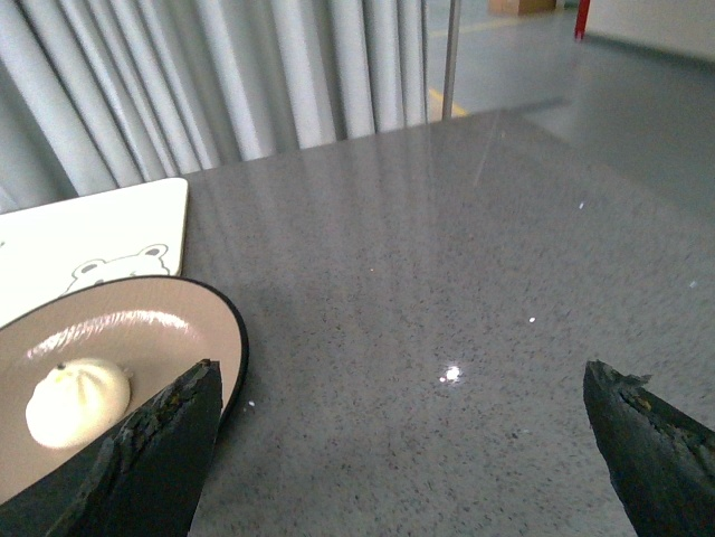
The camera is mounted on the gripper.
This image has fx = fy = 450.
Relative to my fingers, the plate at (x=154, y=324) is on my left.
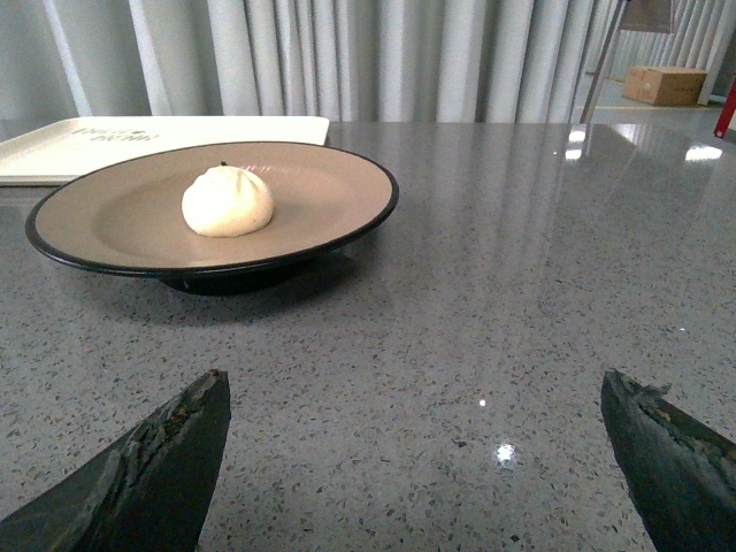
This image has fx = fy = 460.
Relative to my fingers, the plate at (x=113, y=221) is on my left.
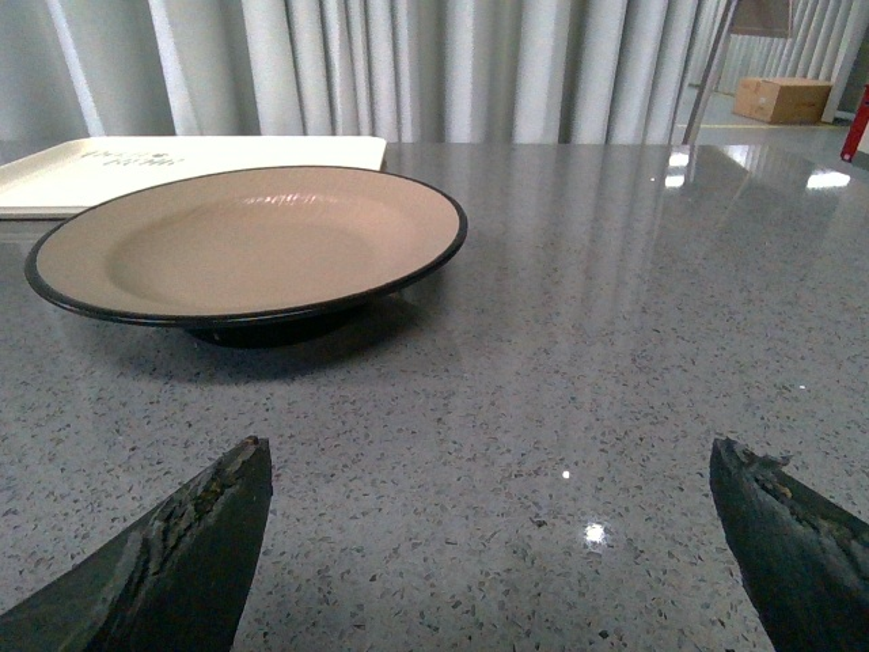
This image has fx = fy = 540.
Relative to my fingers, the plate at (x=266, y=245) is on my left.
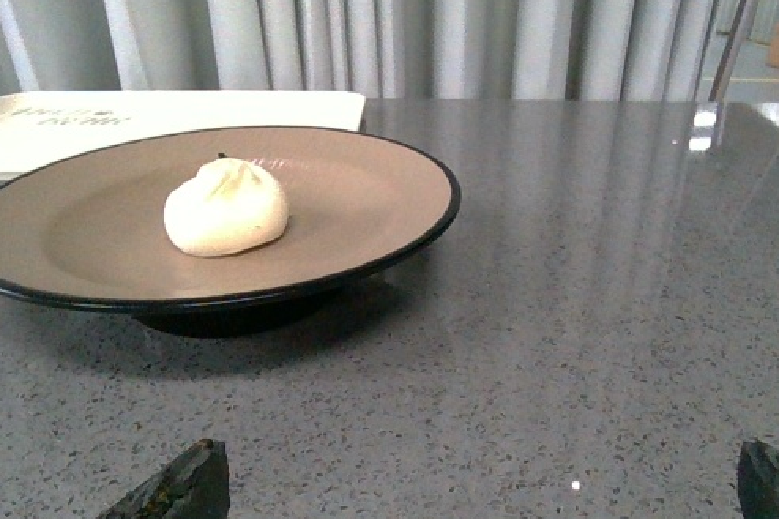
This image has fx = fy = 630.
Relative to my fingers, the plate at (x=68, y=235) is on my left.
